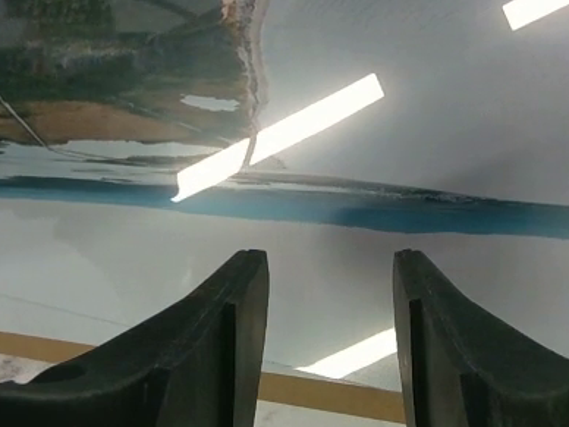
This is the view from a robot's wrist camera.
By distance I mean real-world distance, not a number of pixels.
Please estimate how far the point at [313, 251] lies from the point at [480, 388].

12.1cm

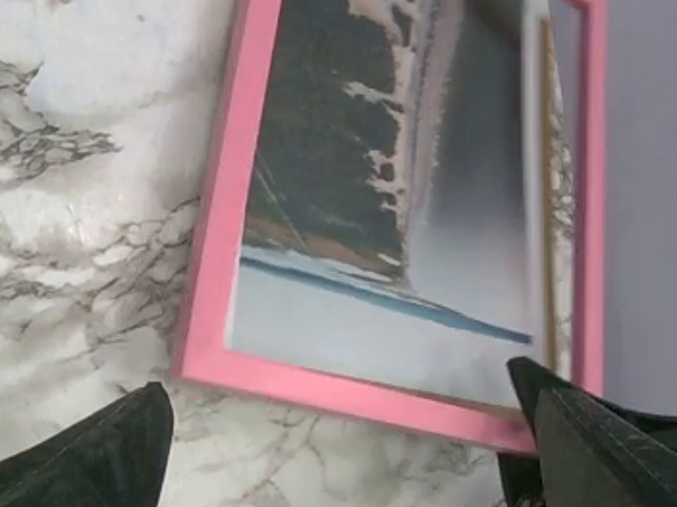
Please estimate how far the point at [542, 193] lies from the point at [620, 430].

57.0cm

